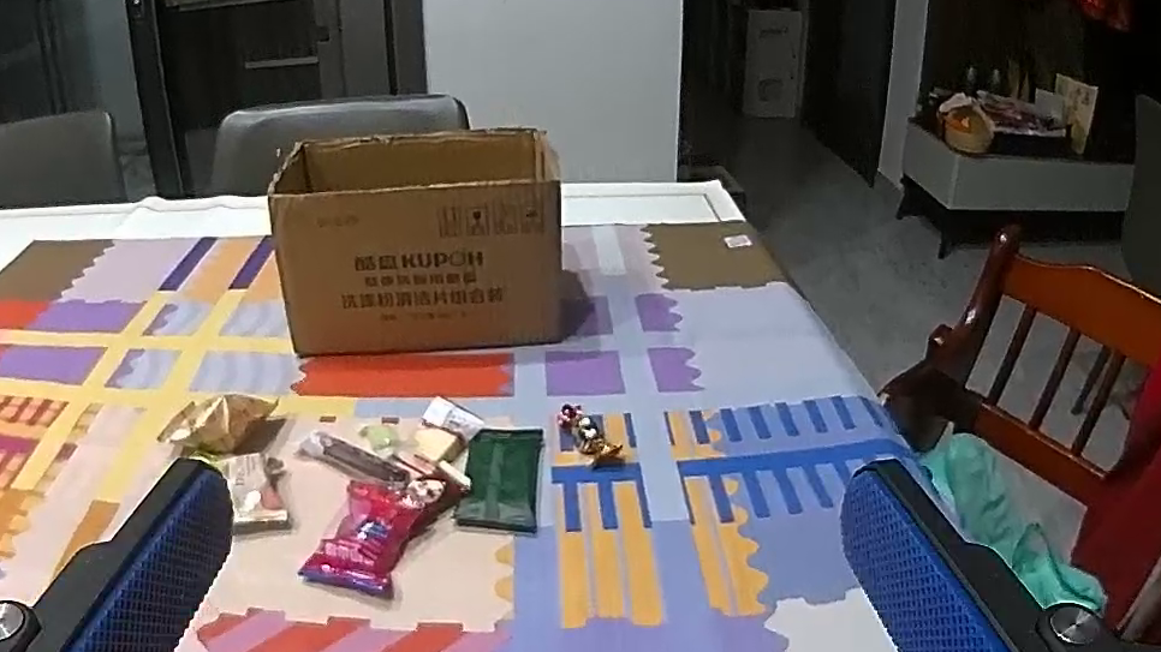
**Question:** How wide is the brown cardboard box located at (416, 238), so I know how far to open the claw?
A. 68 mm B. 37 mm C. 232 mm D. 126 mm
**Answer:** C

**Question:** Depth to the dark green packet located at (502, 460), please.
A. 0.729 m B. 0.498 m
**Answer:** B

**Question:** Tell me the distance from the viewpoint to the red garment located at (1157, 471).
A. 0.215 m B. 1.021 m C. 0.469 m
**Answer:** C

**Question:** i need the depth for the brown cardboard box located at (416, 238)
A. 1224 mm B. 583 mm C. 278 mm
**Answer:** B

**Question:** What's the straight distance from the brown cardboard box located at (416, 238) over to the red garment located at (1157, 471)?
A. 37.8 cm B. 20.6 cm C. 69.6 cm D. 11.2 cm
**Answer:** C

